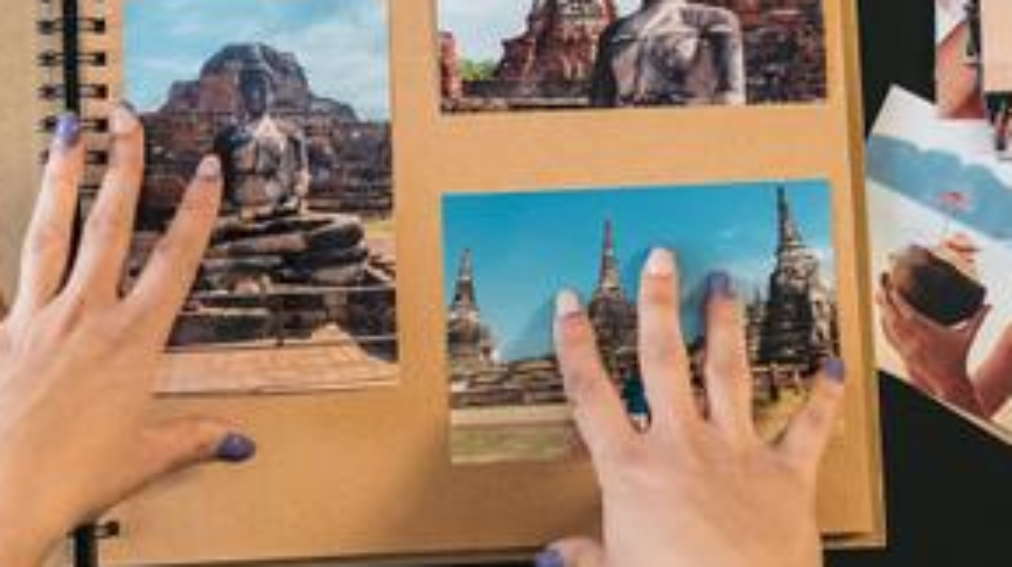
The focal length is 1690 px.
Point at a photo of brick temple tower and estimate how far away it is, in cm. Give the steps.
Position in the image: (548, 264)
Opposite edges: (446, 337), (828, 253)
Span in pixels = sqrt((828 - 446)^2 + (337 - 253)^2) = 391 px
Real span ≈ 15.2 cm
Depth = focal length * real span / span in pixels = 1690 * 15.2 / 391 = 65.7 cm
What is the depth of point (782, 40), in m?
0.661
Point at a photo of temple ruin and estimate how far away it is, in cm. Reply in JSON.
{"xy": [274, 183], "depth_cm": 65.7}
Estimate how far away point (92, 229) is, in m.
0.638
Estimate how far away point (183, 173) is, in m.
0.657
